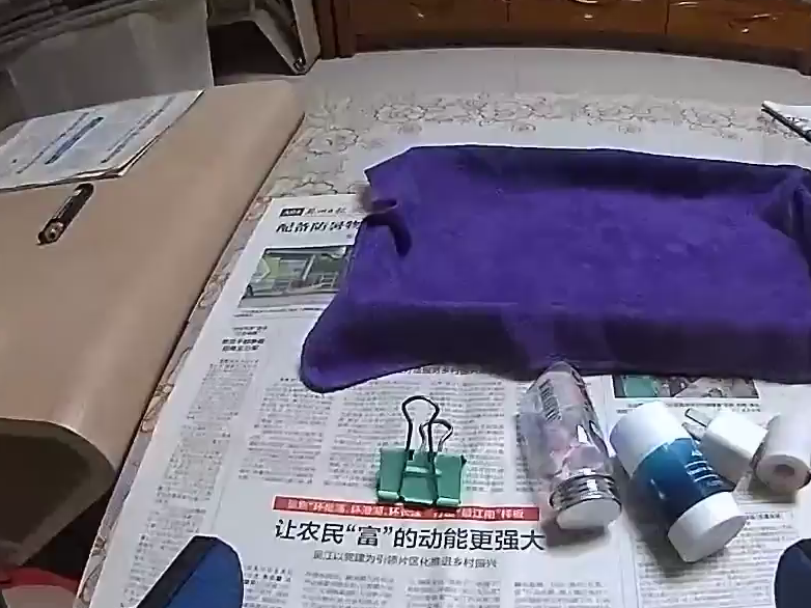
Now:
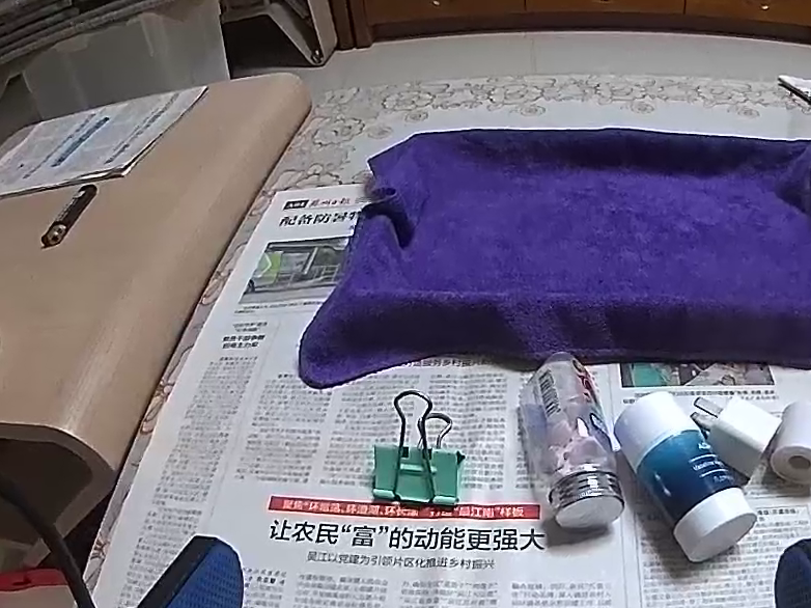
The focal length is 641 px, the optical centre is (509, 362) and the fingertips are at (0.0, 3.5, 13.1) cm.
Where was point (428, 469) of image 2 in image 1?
[433, 472]
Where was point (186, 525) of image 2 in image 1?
[189, 524]
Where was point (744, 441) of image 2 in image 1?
[732, 450]
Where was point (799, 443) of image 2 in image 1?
[784, 452]
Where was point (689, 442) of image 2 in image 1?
[682, 449]
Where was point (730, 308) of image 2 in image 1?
[722, 324]
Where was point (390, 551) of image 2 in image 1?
[395, 550]
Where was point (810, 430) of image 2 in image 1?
[794, 440]
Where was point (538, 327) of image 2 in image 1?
[538, 338]
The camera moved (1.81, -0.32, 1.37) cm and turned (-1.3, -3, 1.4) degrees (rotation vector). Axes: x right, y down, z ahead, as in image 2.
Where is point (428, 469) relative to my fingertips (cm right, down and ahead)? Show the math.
Match in image 1: (433, 472)
Lens distortion: small
Corrected for the turn = (433, 472) rotated by (1.3, 3, -1.4) degrees = (470, 458)
Disparity in x = 470 − 428 = 42 px
Pixels from centre = 470 − 509 = -39 px
Depth = (focal length × move right − pixels from centre × move ahead) / disparity = (641 × 1.81 − (-39) × 1.37) / 42 = (1160.21 − (-53.43)) / 42 = 1213.64 / 42 = 28.9 cm
Right of the camera = (x − centre x) × depth / focal length = (428 − 509) × 28.9 / 641 = -3.7 cm
Down from the camera = (y − centre y) × depth / focal length = (469 − 362) × 28.9 / 641 = 4.8 cm
From the fingertips = (right, down, depth) − fingertips = (-3.7, 4.8, 28.9) − (0.0, 3.5, 13.1) = (-3.7, 1.3, 15.8) cm
If I closed now, would that point be between the fingertips? no
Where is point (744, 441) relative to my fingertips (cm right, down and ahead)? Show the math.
Match in image 1: (732, 450)
Lens distortion: small
Corrected for the turn = (732, 450) rotated by (1.3, 3, -1.4) degrees = (772, 431)
Disparity in x = 772 − 744 = 28 px
Pixels from centre = 772 − 509 = 263 px
Depth = (focal length × move right − pixels from centre × move ahead) / disparity = (641 × 1.81 − 263 × 1.37) / 28 = (1160.21 − 360.31) / 28 = 799.9 / 28 = 28.6 cm
Right of the camera ≈ 11.0 cm
Down from the camera ≈ 3.7 cm
From the fingertips = (right, down, depth) − fingertips = (11.0, 3.7, 28.6) − (0.0, 3.5, 13.1) = (11.0, 0.2, 15.5) cm
If I closed now, would that point be between the fingertips? no
